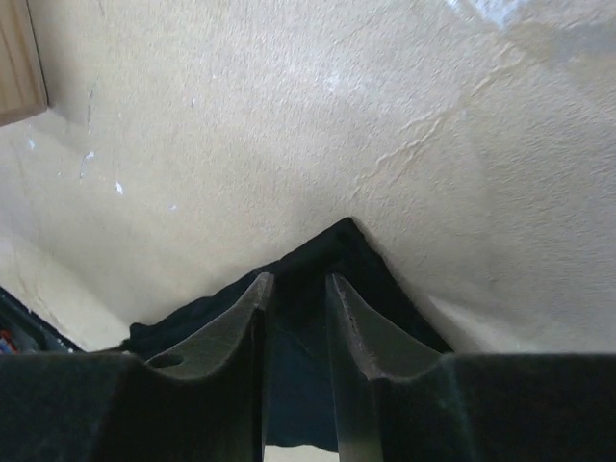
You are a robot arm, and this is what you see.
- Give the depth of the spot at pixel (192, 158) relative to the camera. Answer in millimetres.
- 171 millimetres
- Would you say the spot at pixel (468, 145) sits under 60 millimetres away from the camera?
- no
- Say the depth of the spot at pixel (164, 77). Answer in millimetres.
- 156 millimetres
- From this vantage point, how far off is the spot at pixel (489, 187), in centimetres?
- 11.5 centimetres
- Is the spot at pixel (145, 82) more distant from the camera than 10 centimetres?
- yes
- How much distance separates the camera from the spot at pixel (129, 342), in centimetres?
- 28.4 centimetres
